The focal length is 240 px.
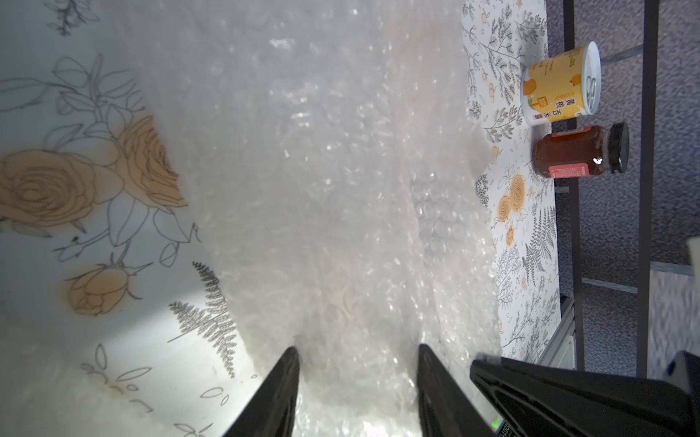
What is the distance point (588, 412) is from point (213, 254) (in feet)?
0.628

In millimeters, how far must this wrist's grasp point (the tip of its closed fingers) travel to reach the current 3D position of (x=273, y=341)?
60

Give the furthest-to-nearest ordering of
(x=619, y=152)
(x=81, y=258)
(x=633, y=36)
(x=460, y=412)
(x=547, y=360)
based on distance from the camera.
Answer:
(x=547, y=360) → (x=633, y=36) → (x=619, y=152) → (x=81, y=258) → (x=460, y=412)

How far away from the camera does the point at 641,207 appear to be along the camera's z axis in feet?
1.285

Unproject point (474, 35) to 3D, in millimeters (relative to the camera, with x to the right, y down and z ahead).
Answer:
(124, -174, 250)

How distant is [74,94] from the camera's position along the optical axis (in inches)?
3.62

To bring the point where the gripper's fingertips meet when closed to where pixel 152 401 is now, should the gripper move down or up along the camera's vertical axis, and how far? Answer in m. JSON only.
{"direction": "down", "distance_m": 0.027}

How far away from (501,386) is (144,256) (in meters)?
0.194

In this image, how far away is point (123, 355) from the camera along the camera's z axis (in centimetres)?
10.3

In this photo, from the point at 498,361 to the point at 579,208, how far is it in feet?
1.481

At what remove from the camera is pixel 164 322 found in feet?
0.364

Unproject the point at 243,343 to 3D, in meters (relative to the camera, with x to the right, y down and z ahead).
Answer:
(-0.059, 0.063, 0.131)

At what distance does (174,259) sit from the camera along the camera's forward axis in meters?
0.112

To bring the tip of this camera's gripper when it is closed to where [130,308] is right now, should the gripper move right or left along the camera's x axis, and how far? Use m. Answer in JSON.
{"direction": "left", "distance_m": 0.094}

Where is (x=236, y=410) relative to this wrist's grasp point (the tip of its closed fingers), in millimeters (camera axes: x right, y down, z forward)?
(-62, 46, 35)

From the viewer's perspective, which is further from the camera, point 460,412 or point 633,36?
point 633,36

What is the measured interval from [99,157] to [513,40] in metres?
0.400

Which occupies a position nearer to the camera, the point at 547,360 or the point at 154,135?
the point at 154,135

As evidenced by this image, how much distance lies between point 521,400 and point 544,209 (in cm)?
33.9

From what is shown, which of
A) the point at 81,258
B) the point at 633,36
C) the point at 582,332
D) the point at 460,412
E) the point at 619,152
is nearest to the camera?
the point at 460,412

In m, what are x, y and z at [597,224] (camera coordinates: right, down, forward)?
(0.438, 0.011, 0.439)

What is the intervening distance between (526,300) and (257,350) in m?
0.383

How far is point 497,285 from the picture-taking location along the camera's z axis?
303mm

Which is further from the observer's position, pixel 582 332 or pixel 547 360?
pixel 582 332

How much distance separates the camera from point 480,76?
0.259 m

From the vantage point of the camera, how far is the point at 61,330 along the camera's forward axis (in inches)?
3.65

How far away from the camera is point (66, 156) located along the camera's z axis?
0.091 m
